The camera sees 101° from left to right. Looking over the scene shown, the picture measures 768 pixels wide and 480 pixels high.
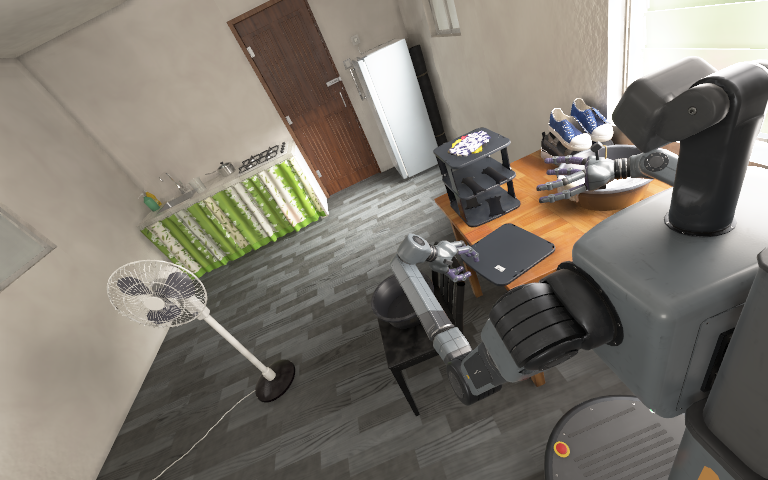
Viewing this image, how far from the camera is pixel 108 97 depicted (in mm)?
3168

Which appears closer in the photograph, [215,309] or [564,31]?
[564,31]

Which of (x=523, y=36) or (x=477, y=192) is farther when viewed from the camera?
(x=523, y=36)

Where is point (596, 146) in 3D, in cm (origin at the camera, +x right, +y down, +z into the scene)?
(60.2, -26.5, 90.2)

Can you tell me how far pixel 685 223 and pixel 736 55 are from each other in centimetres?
99.2

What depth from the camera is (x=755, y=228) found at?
0.383 m

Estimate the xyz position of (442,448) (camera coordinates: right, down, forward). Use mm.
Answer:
(267, 951, 1453)

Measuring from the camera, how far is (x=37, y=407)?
195.1 cm

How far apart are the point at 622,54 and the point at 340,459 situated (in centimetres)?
216.7

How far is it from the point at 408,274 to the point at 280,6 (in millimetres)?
3326

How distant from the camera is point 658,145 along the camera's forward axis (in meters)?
0.404

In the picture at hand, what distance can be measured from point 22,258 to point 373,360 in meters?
2.617

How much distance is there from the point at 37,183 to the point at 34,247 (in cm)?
56.5

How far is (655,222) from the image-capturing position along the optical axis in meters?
0.444

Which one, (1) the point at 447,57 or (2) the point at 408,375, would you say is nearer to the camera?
(2) the point at 408,375

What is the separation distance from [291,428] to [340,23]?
358.2 centimetres

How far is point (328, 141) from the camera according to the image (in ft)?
12.558

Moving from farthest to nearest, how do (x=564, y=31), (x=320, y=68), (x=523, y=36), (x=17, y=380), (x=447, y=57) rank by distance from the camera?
(x=320, y=68) → (x=447, y=57) → (x=17, y=380) → (x=523, y=36) → (x=564, y=31)

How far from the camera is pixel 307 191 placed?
350.4cm

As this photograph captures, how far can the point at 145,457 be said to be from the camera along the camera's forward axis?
2.055 metres

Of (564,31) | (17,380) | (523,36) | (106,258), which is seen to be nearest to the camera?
(564,31)

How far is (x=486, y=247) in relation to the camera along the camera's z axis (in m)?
1.237

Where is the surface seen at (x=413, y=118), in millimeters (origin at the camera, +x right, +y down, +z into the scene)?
(307, -1266, 3318)
